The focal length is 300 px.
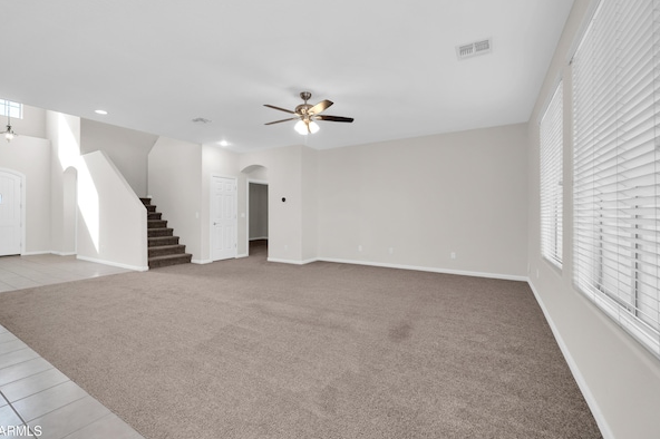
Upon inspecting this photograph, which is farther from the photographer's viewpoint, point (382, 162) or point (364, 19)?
point (382, 162)

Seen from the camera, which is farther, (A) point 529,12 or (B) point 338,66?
(B) point 338,66

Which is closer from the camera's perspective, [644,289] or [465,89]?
[644,289]

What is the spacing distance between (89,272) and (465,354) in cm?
662

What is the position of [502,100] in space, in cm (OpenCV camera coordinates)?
(241, -167, 426)

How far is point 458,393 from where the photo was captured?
2.03m

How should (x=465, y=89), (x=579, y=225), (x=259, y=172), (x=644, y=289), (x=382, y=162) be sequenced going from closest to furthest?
(x=644, y=289) < (x=579, y=225) < (x=465, y=89) < (x=382, y=162) < (x=259, y=172)

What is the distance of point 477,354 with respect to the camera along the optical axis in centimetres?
260

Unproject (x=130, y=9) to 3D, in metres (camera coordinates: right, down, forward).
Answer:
(-1.57, -1.65, 2.26)

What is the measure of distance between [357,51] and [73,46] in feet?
8.94

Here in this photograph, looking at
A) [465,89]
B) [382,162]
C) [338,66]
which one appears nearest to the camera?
[338,66]

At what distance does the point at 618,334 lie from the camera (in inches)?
60.0

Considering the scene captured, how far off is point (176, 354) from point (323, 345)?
1.25 m

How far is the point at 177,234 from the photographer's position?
24.1 ft

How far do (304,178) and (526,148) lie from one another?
14.2ft

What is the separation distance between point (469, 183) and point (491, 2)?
12.7 feet

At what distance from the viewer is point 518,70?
11.1ft

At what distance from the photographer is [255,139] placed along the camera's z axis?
6331 millimetres

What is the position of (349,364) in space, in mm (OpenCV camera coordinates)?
(147, 1143, 2373)

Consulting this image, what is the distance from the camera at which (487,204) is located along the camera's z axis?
557 cm

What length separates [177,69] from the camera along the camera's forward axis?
3.21 m

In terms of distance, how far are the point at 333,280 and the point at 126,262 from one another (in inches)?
176

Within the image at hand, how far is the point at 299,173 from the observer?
270 inches
